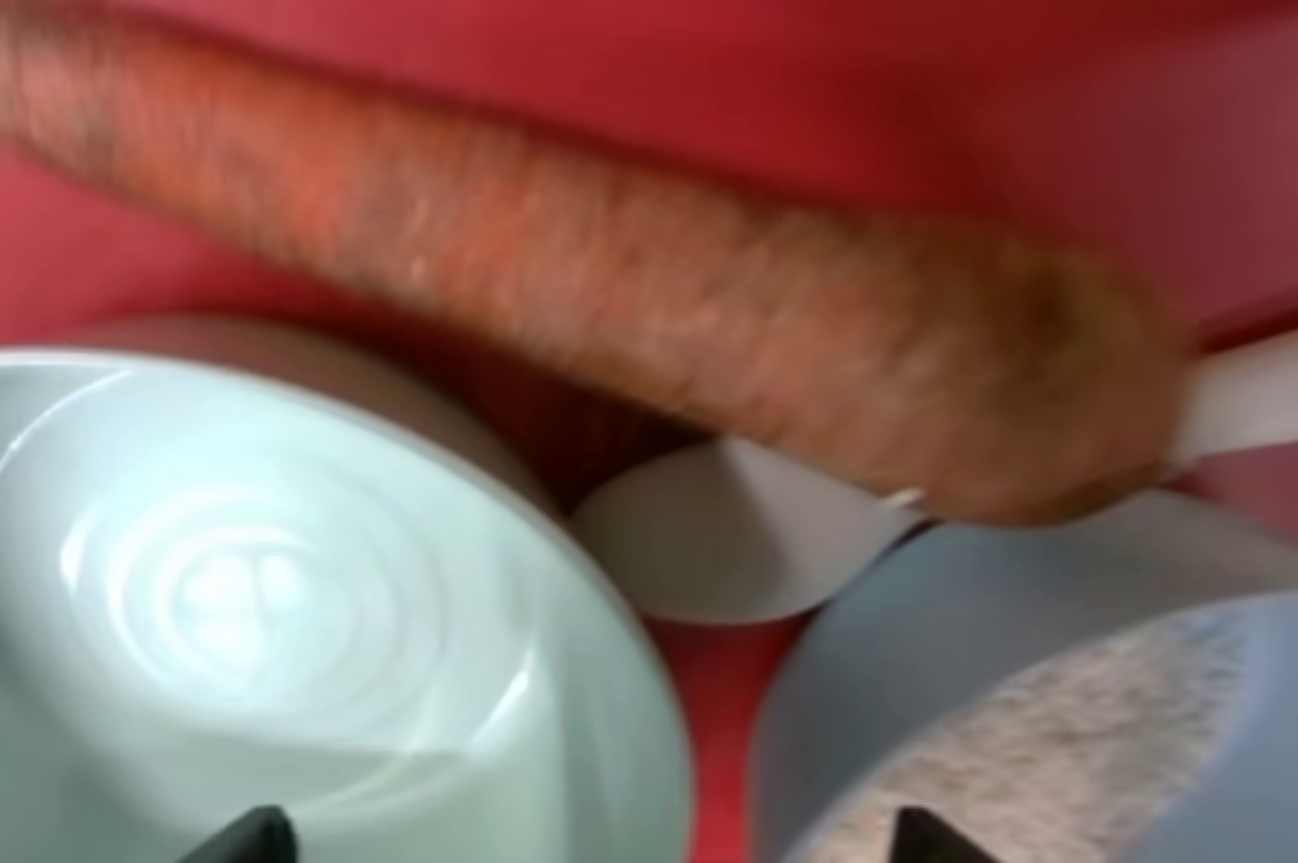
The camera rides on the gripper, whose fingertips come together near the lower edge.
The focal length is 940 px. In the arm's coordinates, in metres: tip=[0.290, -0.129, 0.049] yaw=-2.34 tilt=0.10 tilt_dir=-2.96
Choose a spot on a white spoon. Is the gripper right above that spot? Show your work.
White spoon: at (728, 537)
Going straight down, the gripper lands at: (566, 589)
Offset right in the image ≈ 0.024 m
Offset up in the image ≈ 0.007 m
Image right, in the arm's axes = (cos(yaw), sin(yaw)) = (cos(-2.34), sin(-2.34)) = (-0.696, -0.718)
Image up, in the arm's axes = (-sin(yaw), cos(yaw)) = (0.718, -0.696)
Move = offset right * image right + offset up * image up = 0.024 * (-0.696, -0.718) + 0.007 * (0.718, -0.696) = (-0.012, -0.022) m
Goal = tip + move = (0.290, -0.129) + (-0.012, -0.022) = (0.278, -0.151) m
Length of the move = sqrt((-0.012)^2 + (-0.022)^2) = 0.025 m
Lined up (within 0.02 m)? 0.025 >= 0.02, so no
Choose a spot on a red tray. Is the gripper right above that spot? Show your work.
Red tray: at (1270, 143)
Going straight down, the gripper lands at: (566, 589)
Offset right in the image ≈ 0.094 m
Offset up in the image ≈ 0.061 m
Image right, in the arm's axes = (cos(yaw), sin(yaw)) = (cos(-2.34), sin(-2.34)) = (-0.696, -0.718)
Image up, in the arm's axes = (-sin(yaw), cos(yaw)) = (0.718, -0.696)
Move = offset right * image right + offset up * image up = 0.094 * (-0.696, -0.718) + 0.061 * (0.718, -0.696) = (-0.022, -0.110) m
Goal = tip + move = (0.290, -0.129) + (-0.022, -0.110) = (0.268, -0.239) m
Length of the move = sqrt((-0.022)^2 + (-0.110)^2) = 0.112 m
Lined up (within 0.02 m)? 0.112 >= 0.02, so no
